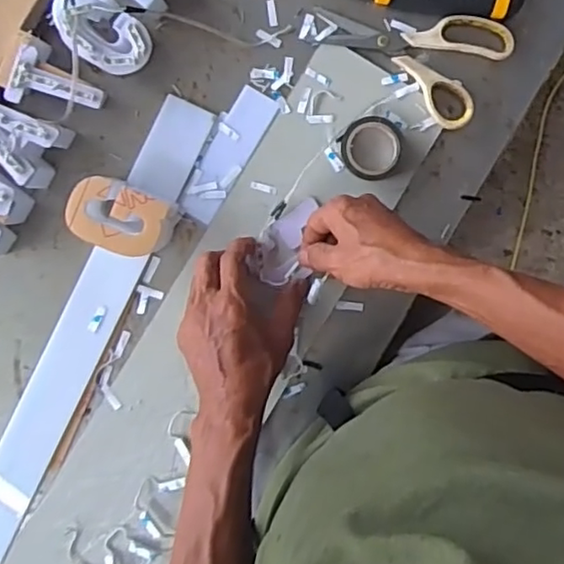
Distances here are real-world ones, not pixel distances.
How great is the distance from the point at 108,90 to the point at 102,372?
10.28 inches

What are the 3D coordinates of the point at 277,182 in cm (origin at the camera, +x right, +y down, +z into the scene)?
(-0.3, -9.5, 57.3)

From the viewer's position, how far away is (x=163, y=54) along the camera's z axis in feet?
1.892

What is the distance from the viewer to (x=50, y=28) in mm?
536

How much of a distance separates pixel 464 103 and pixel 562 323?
0.799ft

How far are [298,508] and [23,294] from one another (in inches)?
13.30

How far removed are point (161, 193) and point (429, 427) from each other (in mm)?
321

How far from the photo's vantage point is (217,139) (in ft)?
1.899

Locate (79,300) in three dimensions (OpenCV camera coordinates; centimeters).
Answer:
(-18.5, 1.1, 60.2)

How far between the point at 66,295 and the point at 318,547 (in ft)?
1.136

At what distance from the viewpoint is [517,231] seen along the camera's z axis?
4.288ft

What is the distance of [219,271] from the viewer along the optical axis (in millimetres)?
536

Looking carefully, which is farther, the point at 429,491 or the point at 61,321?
the point at 61,321

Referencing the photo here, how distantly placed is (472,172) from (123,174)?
32.7cm

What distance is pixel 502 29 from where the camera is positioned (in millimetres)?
539

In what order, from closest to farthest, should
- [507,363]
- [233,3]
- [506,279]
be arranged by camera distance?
[506,279] < [507,363] < [233,3]

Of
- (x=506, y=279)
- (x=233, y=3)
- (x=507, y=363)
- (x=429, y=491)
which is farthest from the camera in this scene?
(x=233, y=3)

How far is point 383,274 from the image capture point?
1.556 feet

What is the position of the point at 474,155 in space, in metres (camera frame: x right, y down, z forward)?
(0.182, -0.121, 0.569)

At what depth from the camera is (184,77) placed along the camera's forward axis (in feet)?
1.893

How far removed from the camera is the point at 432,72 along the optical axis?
1.801 feet

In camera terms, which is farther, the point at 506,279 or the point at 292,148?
the point at 292,148

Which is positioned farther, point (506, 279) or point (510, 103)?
point (510, 103)
